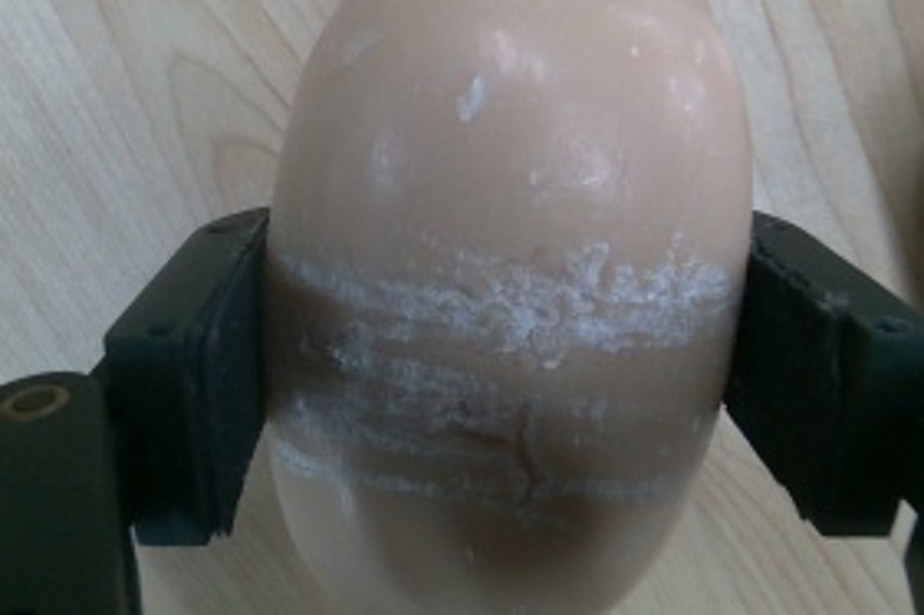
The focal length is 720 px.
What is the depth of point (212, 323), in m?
0.070
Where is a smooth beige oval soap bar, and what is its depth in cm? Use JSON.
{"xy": [511, 235], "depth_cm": 7.1}
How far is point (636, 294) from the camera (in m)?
0.075
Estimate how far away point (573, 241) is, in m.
0.072
